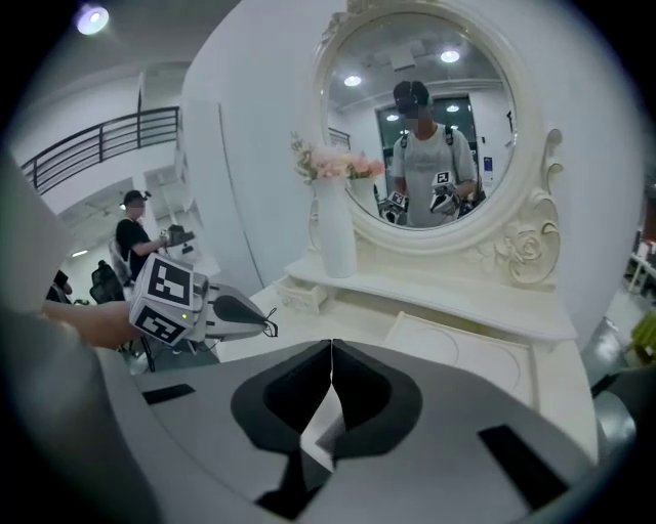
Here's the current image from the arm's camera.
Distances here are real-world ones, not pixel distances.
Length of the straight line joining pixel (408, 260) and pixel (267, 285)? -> 102.0 centimeters
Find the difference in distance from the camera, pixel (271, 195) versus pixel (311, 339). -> 30.3 centimeters
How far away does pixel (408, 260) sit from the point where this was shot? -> 35.5 centimeters
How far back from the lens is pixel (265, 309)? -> 46.3 centimeters
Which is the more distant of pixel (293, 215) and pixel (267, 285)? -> pixel (267, 285)
